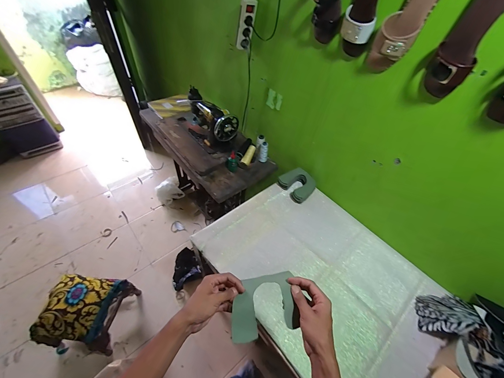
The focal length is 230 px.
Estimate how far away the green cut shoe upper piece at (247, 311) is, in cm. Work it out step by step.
Edge pixels: (252, 277), (251, 342)
Actual span ~ 13.1 cm
Apparent span = sqrt((252 - 251)**2 + (342 - 277)**2) = 65 px
Distance = focal length * actual span / apparent span = 230 * 13.1 / 65 = 46.4 cm
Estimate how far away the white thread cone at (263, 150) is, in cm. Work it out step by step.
Edge pixels: (265, 141), (262, 162)
Actual span ~ 11.2 cm
Apparent span = sqrt((265 - 262)**2 + (162 - 141)**2) = 21 px
Distance = focal length * actual span / apparent span = 230 * 11.2 / 21 = 122.7 cm
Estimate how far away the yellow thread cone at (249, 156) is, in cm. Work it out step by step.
Edge pixels: (254, 145), (244, 164)
Actual span ~ 10.9 cm
Apparent span = sqrt((254 - 244)**2 + (164 - 145)**2) = 21 px
Distance = focal length * actual span / apparent span = 230 * 10.9 / 21 = 119.4 cm
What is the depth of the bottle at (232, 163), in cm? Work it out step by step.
Edge pixels: (233, 151), (233, 172)
Actual span ~ 10.7 cm
Apparent span = 172 - 151 = 21 px
Distance = focal length * actual span / apparent span = 230 * 10.7 / 21 = 117.2 cm
